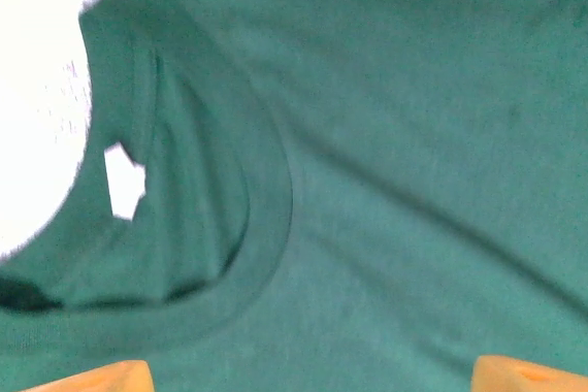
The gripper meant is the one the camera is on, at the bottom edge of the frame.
I need to move sideways to line up with the collar located at [270, 238], and the move is 2 centimeters to the left.
Along the gripper's pointing direction, the collar located at [270, 238] lies ahead of the fingertips by 13 centimeters.
